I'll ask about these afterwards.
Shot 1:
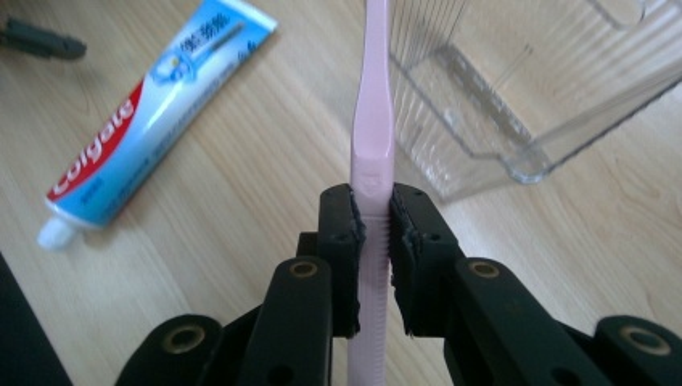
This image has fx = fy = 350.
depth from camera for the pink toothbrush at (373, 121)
From the lens, the pink toothbrush at (373, 121) is about 8.7 cm away.

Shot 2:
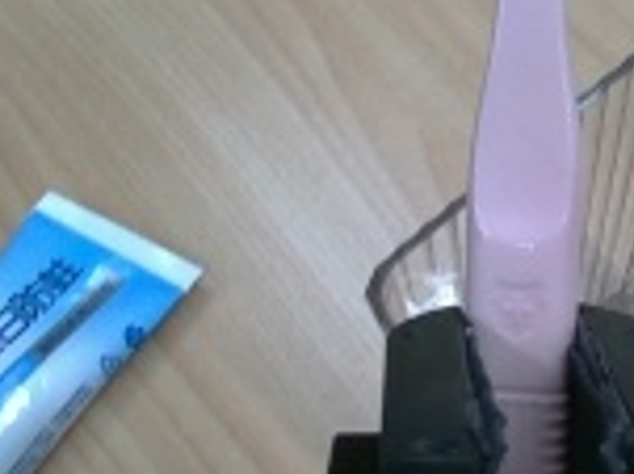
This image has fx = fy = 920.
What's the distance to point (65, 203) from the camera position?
Along the camera's viewing axis, point (65, 203) is 29.7 cm out.

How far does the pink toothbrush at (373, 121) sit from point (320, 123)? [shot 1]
The vector from point (320, 123) to the pink toothbrush at (373, 121) has a length of 16.8 cm.

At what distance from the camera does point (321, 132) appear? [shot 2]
Point (321, 132) lies at roughly 30.6 cm from the camera.

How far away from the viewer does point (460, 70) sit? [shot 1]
The depth of point (460, 70) is 25.4 cm.

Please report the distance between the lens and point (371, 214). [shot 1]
The distance from the camera to point (371, 214) is 9.2 cm.

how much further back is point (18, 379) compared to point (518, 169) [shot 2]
The camera's distance to point (18, 379) is greater than its distance to point (518, 169) by 17.3 cm.

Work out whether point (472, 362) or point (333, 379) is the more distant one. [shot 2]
Seen from the camera, of point (472, 362) and point (333, 379) the further one is point (333, 379).

